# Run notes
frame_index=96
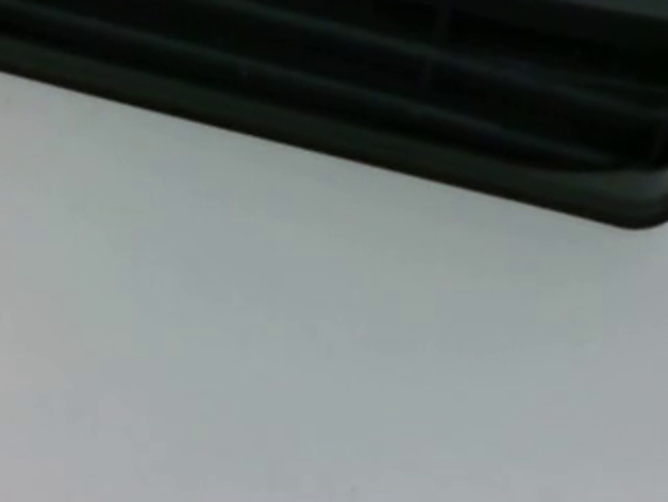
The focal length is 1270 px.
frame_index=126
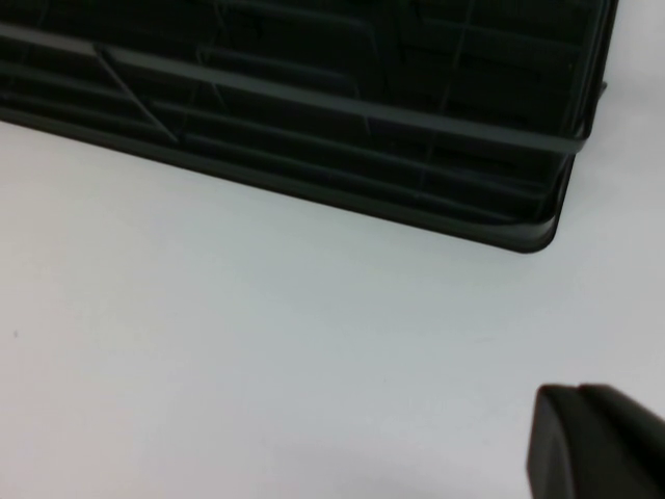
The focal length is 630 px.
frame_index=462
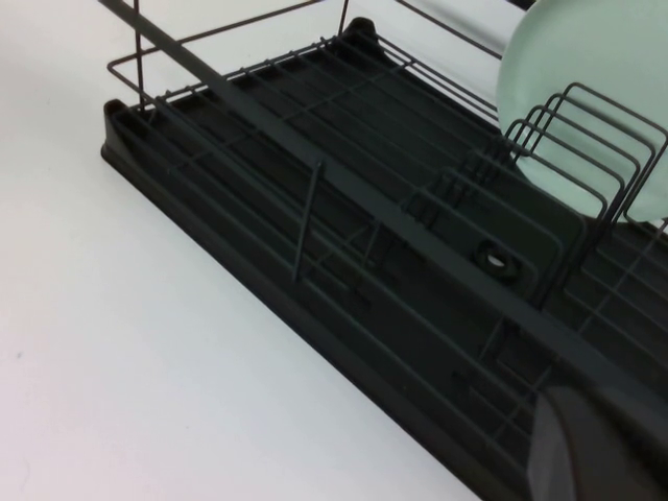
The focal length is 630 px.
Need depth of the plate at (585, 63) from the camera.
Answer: around 48.3 cm
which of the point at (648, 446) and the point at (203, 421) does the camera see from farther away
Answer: the point at (203, 421)
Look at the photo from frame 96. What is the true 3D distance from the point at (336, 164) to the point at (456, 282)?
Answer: around 4.9 cm
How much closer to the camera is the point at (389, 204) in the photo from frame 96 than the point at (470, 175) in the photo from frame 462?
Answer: 12.1 cm
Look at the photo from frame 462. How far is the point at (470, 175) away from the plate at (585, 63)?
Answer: around 12.0 cm
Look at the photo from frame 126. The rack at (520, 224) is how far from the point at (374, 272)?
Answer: around 8.6 cm
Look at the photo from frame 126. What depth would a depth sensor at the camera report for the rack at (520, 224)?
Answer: around 32.8 cm
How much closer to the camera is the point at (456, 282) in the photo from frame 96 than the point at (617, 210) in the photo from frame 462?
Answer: 11.7 cm
